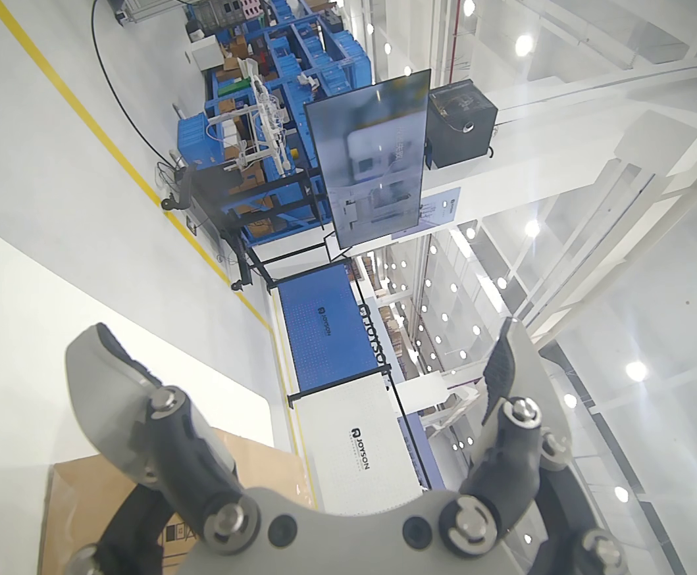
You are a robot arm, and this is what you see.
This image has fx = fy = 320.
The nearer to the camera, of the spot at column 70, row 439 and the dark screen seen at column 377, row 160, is the spot at column 70, row 439.
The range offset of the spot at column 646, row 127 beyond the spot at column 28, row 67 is 7.4 feet.
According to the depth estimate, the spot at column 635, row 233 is 13.8 feet from the camera.
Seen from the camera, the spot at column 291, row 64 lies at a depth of 13.3 feet.
